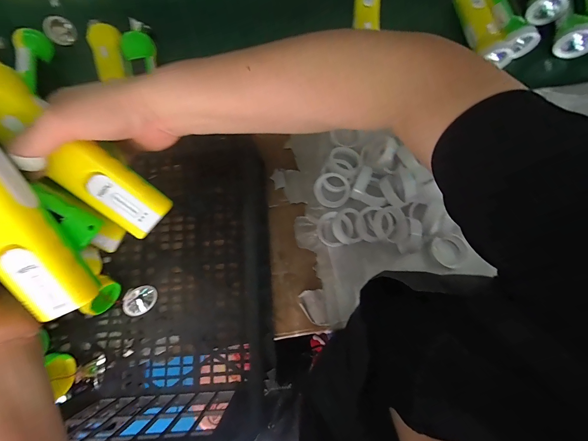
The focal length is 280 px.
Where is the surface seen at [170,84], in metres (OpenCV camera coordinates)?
(-0.095, -0.105, 0.218)

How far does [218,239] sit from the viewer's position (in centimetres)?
44.3

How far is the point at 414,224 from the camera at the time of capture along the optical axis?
40.2 centimetres

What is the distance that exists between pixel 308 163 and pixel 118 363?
1.355ft

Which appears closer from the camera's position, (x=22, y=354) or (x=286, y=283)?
(x=22, y=354)

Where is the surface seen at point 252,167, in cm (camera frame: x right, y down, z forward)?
(-6.8, -8.7, 46.0)

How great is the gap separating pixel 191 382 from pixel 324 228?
0.291m

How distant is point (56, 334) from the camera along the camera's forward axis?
414mm

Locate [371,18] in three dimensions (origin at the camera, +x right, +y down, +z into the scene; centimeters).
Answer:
(12.6, -33.0, 46.0)

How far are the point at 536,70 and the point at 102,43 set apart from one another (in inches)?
29.25

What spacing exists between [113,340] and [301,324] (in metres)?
0.277

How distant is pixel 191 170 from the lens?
457mm

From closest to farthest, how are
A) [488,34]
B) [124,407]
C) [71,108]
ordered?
[71,108] < [124,407] < [488,34]

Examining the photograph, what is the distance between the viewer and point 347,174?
1.458ft

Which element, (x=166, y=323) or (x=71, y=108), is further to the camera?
(x=166, y=323)

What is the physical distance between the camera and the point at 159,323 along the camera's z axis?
416mm

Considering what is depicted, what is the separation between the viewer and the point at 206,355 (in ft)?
1.329

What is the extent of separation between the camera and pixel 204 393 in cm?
38.8

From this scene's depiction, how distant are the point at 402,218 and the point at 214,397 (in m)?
0.366

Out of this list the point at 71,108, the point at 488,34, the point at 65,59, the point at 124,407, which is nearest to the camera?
the point at 71,108

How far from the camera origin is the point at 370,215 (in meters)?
0.439

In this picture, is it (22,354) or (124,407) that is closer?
(22,354)

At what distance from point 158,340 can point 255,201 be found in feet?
0.822
